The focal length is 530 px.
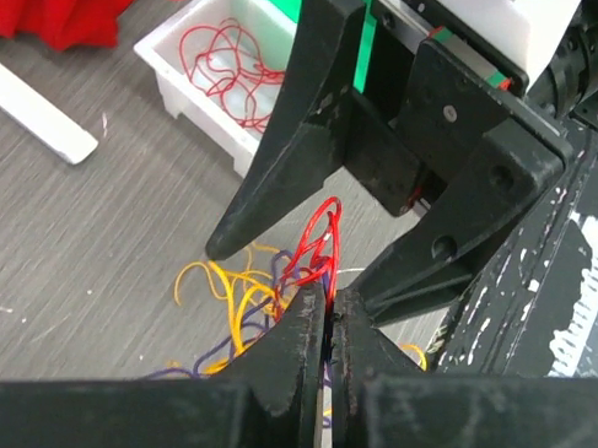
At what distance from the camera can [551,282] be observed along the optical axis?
0.526 m

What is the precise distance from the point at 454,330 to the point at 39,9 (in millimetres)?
466

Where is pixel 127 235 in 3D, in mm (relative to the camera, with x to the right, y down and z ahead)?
(-155, 10, 491)

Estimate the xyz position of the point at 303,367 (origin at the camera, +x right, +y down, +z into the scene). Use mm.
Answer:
(1, 24, 88)

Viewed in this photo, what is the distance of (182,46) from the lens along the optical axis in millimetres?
497

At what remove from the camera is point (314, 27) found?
0.181 meters

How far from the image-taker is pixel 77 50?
1.757 feet

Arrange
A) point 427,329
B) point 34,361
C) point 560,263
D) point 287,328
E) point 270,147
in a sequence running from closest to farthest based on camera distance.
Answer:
point 287,328 → point 270,147 → point 34,361 → point 427,329 → point 560,263

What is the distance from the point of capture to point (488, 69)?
0.159 meters

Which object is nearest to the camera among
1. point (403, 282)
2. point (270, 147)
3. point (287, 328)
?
point (287, 328)

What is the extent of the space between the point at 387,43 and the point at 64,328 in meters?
0.387

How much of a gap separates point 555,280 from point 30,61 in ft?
1.847

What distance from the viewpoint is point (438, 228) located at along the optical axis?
171 millimetres

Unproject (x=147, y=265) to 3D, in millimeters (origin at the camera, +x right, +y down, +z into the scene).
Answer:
(-135, 38, 486)

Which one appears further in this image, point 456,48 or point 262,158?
point 262,158

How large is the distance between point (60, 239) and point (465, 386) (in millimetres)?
501

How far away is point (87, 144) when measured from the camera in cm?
48.8

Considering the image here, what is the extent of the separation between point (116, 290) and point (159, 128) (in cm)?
16.0

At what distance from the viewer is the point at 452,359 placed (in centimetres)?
49.5

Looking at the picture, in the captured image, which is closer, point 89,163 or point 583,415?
point 583,415

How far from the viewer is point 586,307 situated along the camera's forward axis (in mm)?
523

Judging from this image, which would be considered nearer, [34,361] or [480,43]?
[480,43]

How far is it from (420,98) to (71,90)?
0.439 m
